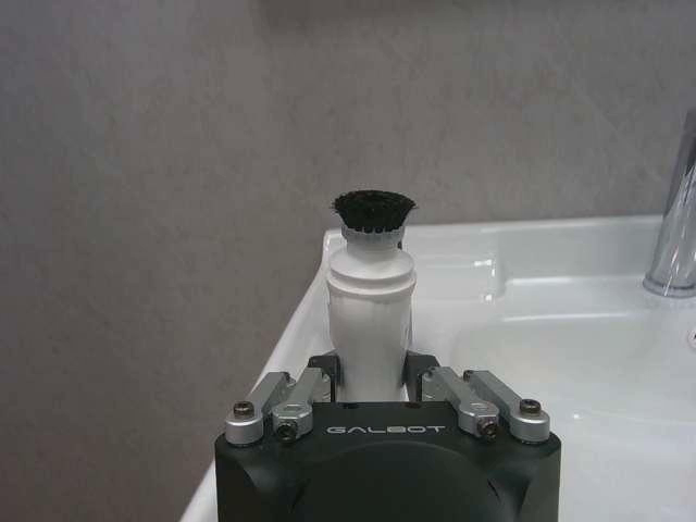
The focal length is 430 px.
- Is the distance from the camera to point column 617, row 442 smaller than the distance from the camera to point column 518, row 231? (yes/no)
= yes
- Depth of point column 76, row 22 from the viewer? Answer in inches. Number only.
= 19.3
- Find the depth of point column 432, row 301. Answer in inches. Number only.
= 18.7
